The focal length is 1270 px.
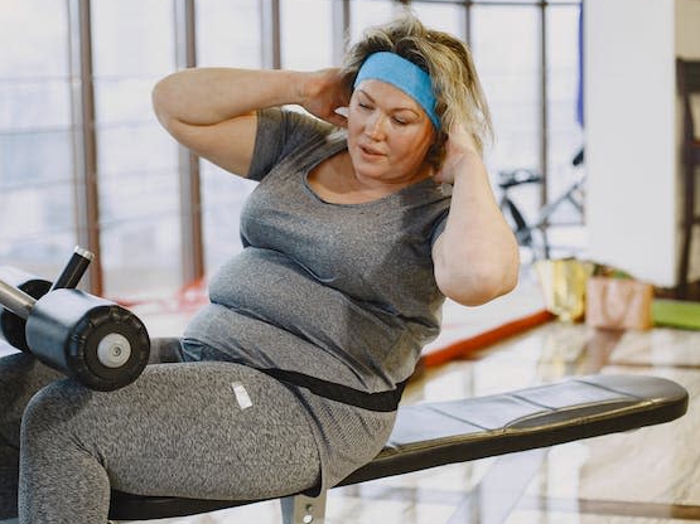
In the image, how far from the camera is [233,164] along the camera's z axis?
2173 millimetres

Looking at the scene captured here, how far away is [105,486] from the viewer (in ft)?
5.56

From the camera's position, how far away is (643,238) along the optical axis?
5.62 metres

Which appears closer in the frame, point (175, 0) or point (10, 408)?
point (10, 408)

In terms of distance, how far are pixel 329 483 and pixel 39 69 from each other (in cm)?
373

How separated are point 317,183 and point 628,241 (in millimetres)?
3815

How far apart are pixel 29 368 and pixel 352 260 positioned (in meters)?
0.51

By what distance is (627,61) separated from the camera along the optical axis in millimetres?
5571

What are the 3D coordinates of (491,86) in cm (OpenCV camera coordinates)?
(87, -109, 790)

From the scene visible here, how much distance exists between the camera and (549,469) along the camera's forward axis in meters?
3.19

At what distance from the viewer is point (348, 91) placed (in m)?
2.15

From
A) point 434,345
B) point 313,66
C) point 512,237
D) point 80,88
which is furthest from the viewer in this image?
point 313,66

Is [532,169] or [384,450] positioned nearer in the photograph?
[384,450]

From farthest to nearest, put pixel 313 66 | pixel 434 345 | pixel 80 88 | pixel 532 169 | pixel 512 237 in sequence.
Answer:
pixel 532 169
pixel 313 66
pixel 80 88
pixel 434 345
pixel 512 237

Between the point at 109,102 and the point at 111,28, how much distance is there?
0.33 m

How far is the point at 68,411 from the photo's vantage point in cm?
169

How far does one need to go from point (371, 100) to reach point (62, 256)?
3.87 metres

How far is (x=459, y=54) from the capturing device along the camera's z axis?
201 cm

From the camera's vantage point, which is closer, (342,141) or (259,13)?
(342,141)

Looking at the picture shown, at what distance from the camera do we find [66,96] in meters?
5.28

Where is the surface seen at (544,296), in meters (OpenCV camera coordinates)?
(0.81, 0.14, 5.33)

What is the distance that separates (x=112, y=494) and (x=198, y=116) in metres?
0.67

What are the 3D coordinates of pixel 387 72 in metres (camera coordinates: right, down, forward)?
(0.06, -0.29, 1.96)
